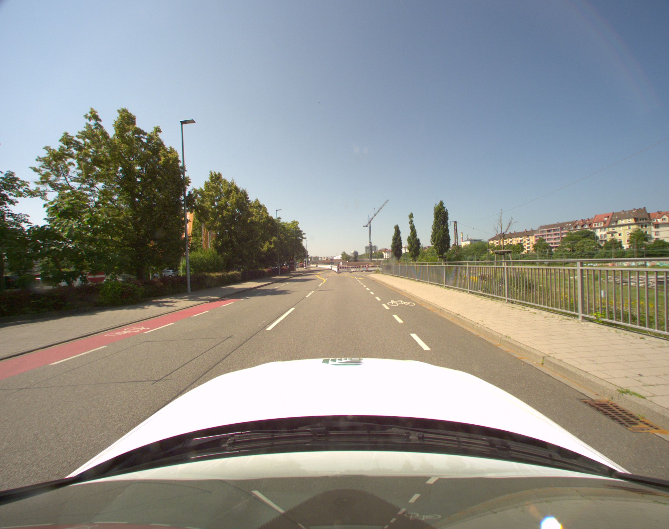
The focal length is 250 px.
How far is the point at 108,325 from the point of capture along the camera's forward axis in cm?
744

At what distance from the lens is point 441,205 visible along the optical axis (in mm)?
17700

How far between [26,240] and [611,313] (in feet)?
62.6

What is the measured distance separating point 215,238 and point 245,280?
4.90 meters

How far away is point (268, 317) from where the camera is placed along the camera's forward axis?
7361 millimetres

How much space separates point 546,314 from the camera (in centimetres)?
594

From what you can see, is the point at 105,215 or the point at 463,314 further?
the point at 105,215

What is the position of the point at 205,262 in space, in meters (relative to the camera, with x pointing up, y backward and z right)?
(0.04, -21.24, -11.32)

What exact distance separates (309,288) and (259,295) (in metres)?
3.65

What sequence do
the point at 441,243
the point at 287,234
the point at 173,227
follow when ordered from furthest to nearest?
the point at 287,234 → the point at 441,243 → the point at 173,227

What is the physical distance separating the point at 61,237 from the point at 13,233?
145 cm

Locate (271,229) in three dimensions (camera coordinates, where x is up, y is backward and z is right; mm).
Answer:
(5065, -38486, -10326)

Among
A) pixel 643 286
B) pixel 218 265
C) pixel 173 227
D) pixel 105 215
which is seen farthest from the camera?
pixel 218 265

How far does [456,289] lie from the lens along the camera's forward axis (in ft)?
40.1

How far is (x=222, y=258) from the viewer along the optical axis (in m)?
23.9

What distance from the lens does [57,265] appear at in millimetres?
11098

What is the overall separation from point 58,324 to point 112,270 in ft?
18.3

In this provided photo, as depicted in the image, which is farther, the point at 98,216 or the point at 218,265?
the point at 218,265

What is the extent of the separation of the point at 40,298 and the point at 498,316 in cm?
1531

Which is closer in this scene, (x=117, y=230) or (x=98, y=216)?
(x=98, y=216)

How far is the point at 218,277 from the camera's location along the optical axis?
1932cm

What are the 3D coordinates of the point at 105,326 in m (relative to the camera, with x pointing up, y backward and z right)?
(-1.84, -7.40, -6.91)

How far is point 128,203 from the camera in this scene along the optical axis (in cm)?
1391
